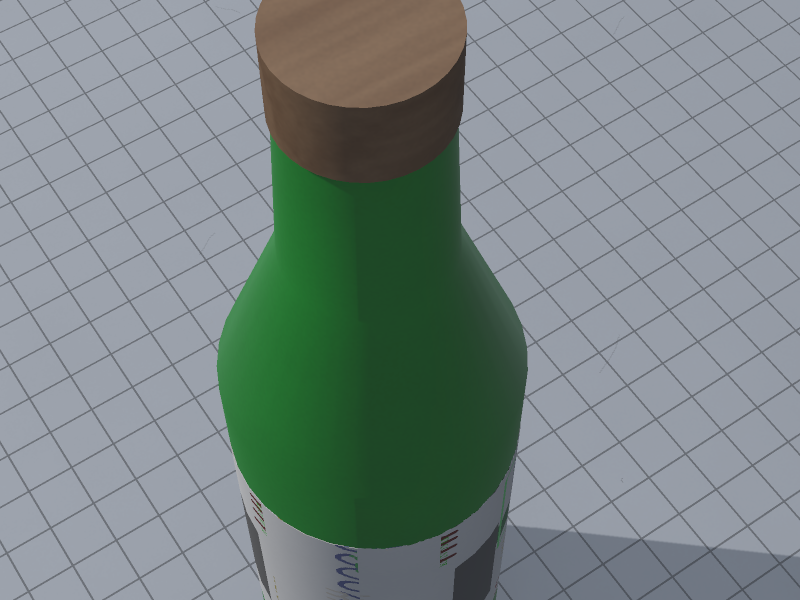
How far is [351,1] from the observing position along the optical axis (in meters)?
0.216

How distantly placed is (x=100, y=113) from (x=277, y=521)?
239 millimetres

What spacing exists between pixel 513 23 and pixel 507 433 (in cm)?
26.6

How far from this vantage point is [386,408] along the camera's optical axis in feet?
0.864

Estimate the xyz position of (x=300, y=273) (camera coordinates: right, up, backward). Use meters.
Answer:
(-0.016, 0.004, -0.247)

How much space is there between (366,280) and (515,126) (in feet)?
0.874

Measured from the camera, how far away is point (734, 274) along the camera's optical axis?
468 millimetres

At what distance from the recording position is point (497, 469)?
0.965 ft

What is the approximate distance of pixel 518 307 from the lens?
1.513ft

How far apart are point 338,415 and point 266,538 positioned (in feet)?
0.207

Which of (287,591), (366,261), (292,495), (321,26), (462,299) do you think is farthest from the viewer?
(287,591)

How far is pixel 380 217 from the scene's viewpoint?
22.9 centimetres

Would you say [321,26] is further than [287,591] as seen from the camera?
No

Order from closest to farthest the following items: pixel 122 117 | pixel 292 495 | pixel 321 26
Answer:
pixel 321 26
pixel 292 495
pixel 122 117

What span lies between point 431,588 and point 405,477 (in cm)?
5.4

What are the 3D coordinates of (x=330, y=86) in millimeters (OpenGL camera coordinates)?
(-10, 29, -208)

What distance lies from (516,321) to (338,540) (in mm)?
55

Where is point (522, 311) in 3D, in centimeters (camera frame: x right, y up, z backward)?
(3.7, -0.3, -46.1)

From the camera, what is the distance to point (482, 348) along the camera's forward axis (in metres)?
0.270

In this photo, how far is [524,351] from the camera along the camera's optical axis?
0.954 ft

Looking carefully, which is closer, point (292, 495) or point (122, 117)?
point (292, 495)

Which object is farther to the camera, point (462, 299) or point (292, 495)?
point (292, 495)

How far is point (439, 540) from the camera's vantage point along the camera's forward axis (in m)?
0.300
